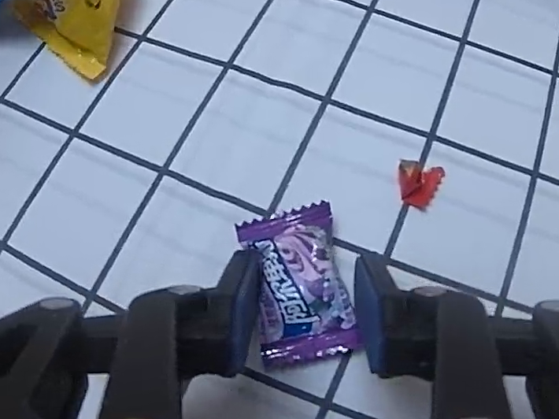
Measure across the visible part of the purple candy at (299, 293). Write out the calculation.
Real size ≈ 4.2 cm
Endpoints: (283, 212), (313, 359)
Size in pixels = sqrt((313 - 283)^2 + (359 - 212)^2) = 150 px
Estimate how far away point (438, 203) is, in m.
0.185
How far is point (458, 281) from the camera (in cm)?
17.1
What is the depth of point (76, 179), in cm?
18.8
